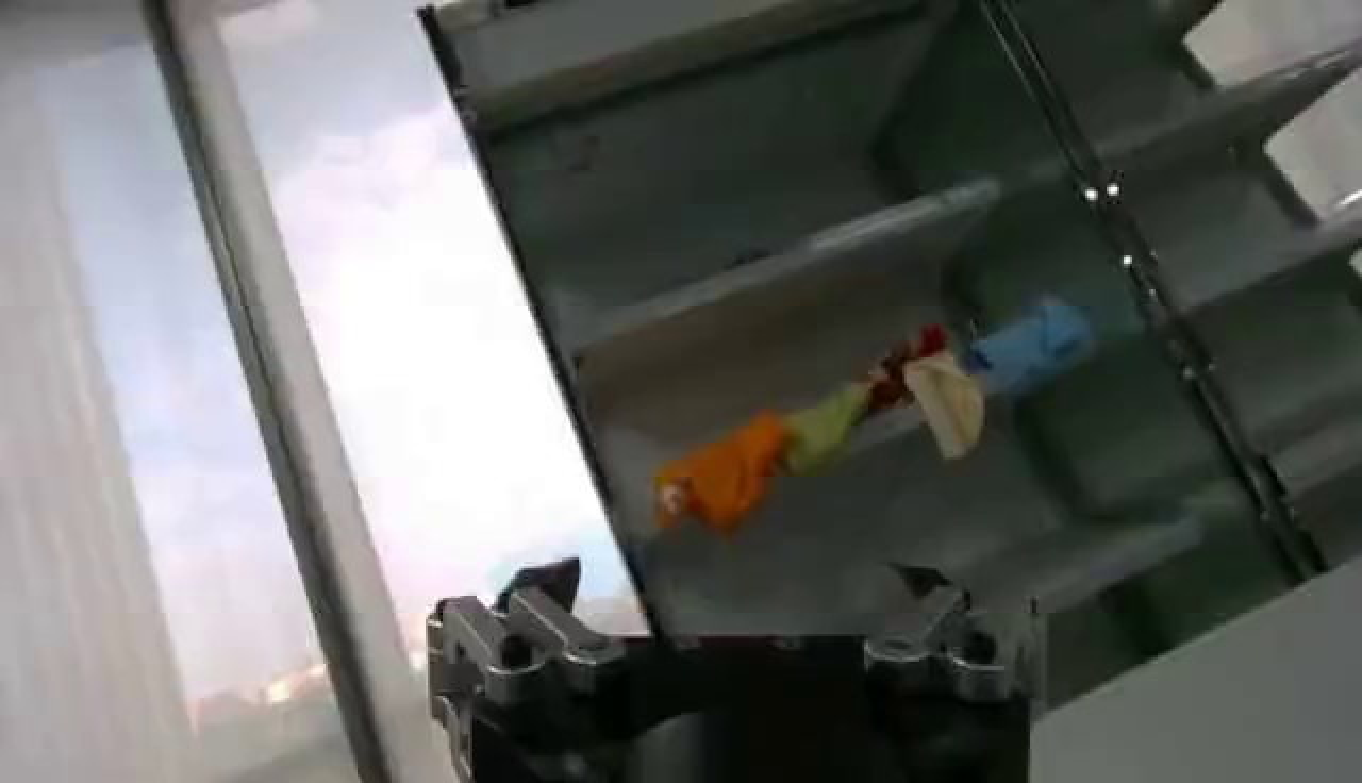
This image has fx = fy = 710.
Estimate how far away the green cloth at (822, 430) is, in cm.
113.0
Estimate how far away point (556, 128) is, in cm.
140.9
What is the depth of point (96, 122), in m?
1.667
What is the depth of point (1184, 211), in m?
1.726
